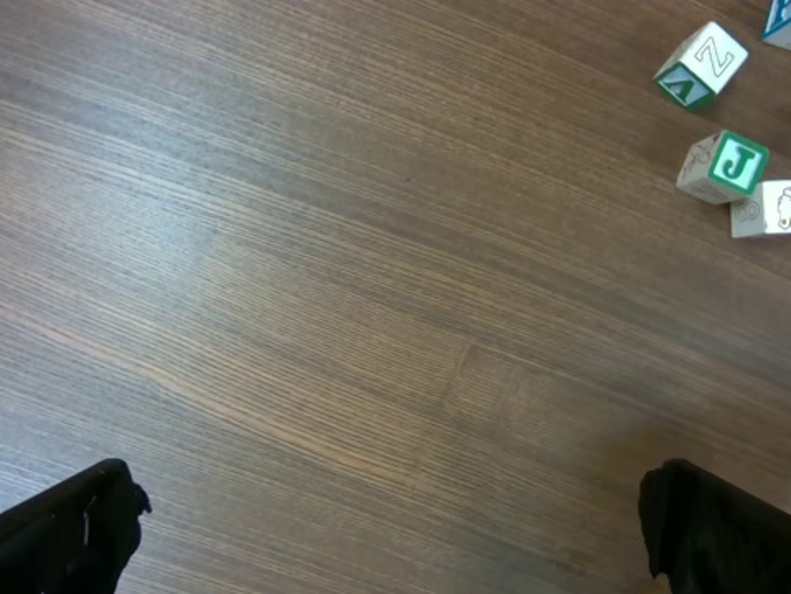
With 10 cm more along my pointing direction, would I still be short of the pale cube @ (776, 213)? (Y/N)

Y

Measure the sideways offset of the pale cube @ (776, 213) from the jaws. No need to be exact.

With respect to the gripper tips, the lateral displacement of the pale cube @ (776, 213) is 22 cm to the right.

